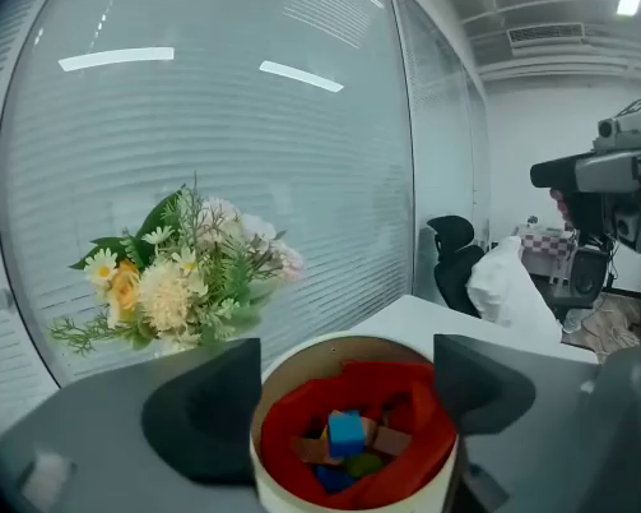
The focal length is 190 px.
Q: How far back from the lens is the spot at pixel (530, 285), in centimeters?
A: 53.3
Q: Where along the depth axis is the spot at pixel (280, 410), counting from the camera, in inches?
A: 7.1
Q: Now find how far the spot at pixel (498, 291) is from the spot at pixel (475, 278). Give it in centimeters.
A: 10.7
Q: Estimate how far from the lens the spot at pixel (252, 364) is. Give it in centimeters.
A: 7.4
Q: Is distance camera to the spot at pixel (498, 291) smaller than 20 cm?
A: no
